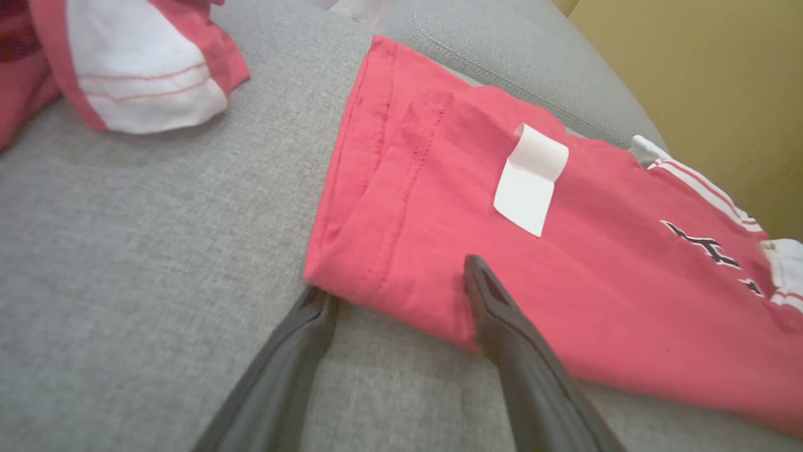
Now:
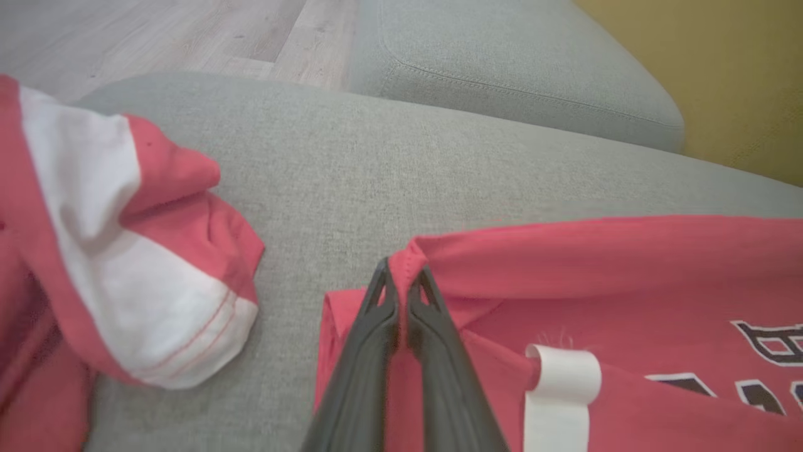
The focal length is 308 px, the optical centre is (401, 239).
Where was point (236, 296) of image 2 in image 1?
[209, 75]
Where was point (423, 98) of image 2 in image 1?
hidden
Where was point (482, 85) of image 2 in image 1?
[495, 77]
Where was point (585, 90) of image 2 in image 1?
[588, 109]
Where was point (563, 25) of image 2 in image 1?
[580, 54]
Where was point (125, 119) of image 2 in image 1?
out of view
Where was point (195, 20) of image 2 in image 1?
out of view
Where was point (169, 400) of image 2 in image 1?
[106, 146]
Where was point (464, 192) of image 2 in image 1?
hidden
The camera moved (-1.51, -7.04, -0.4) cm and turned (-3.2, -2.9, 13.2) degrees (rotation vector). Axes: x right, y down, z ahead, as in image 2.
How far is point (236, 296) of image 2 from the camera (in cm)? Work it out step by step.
Same point in image 1: (209, 75)
Lens distortion: small
Without the rotation = (209, 75) rotated by (3.2, 2.9, -13.2) degrees = (191, 105)
Disparity in y = 105 - 296 = -191 px
Pixels from centre = 105 - 239 = -134 px
Depth = (focal length * move down - pixels from centre * move ahead) / disparity = (308 * (-7.04) - (-134) * (-0.4)) / (-191) = (-2168.32 - 53.6) / (-191) = -2221.92 / (-191) = 11.6 cm
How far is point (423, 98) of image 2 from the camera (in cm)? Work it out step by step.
Same point in image 1: hidden, so can't triangulate
Estimated depth ~ 40.7 cm
